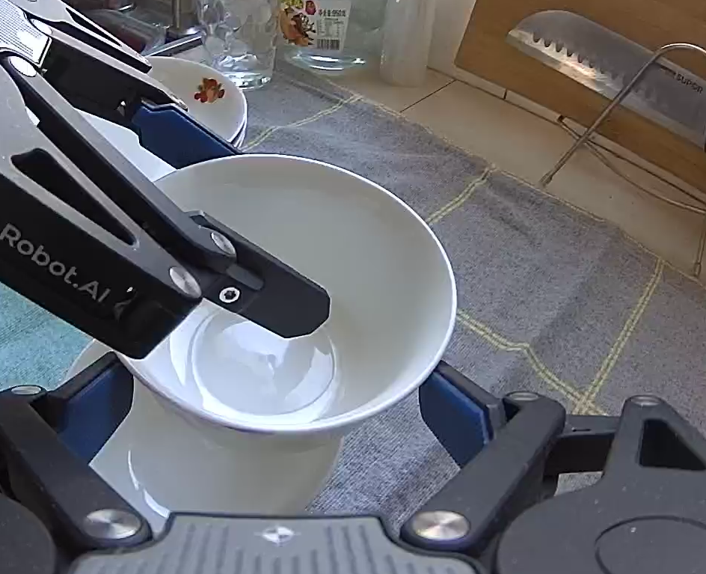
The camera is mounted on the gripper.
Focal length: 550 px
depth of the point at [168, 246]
110 mm
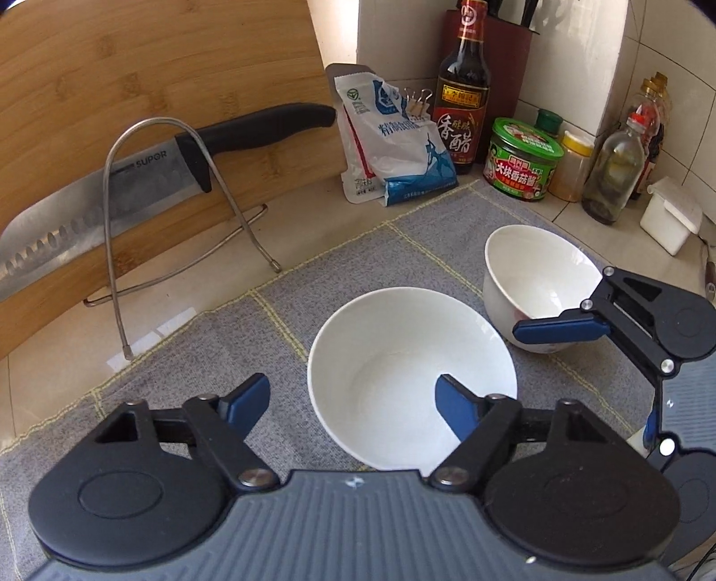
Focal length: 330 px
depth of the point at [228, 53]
190 mm
